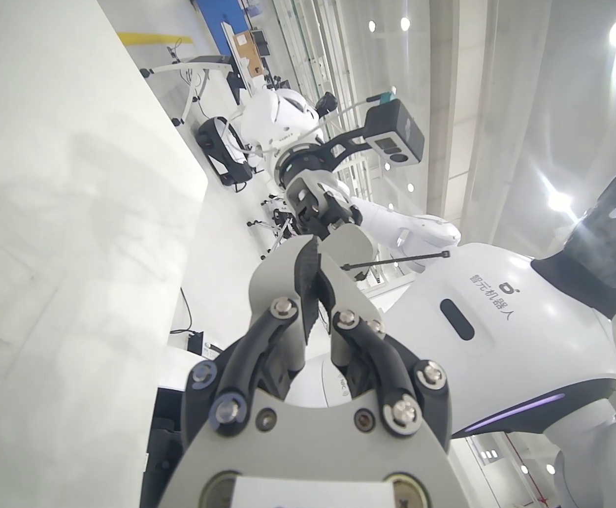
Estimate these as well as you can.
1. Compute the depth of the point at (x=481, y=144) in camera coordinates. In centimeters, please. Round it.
About 372 cm
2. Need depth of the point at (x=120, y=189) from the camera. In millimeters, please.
About 339 mm
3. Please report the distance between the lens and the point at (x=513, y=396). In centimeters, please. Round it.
About 27 cm
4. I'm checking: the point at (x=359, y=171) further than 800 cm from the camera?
No
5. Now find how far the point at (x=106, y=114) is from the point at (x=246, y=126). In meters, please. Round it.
About 0.25 m
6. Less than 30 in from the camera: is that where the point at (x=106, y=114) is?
Yes
